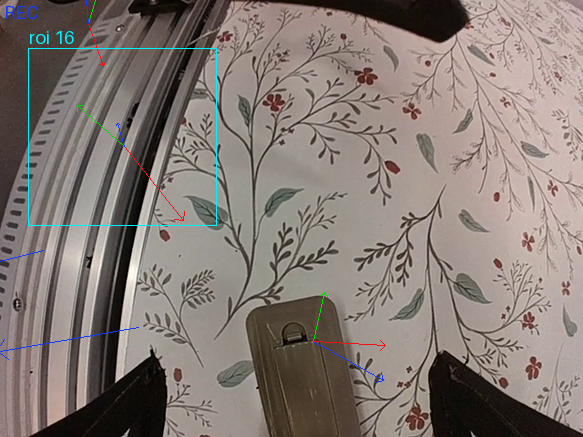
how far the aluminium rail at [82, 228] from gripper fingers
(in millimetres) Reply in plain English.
185 mm from the fingertips.
